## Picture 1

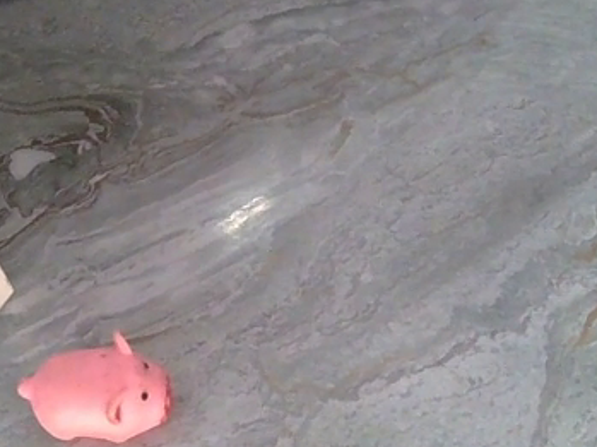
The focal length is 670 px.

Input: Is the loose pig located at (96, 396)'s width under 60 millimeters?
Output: Yes.
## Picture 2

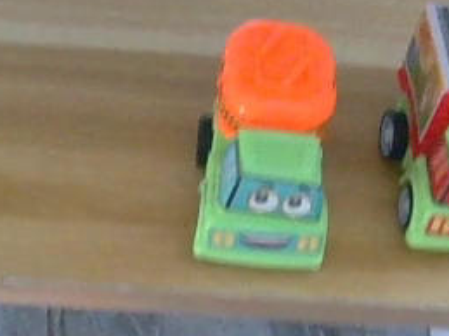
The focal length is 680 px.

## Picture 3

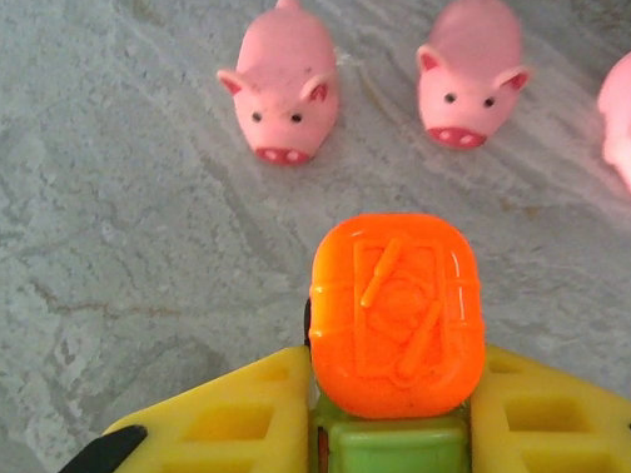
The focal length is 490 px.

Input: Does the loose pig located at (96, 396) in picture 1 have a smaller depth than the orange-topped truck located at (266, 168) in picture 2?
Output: No.
